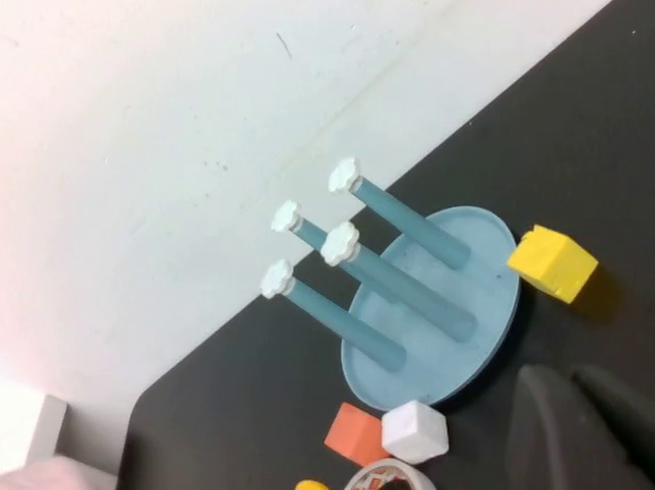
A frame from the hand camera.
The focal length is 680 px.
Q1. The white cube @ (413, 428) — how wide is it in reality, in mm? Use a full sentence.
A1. To grasp the white cube @ (413, 428), the gripper must open about 37 mm.

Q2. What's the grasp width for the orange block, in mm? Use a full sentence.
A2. The orange block has a width of 27 mm.

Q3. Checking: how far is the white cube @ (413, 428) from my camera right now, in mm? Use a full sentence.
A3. The depth of the white cube @ (413, 428) is 353 mm.

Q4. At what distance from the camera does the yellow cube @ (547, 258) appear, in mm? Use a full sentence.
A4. The z-distance from the camera to the yellow cube @ (547, 258) is 346 mm.

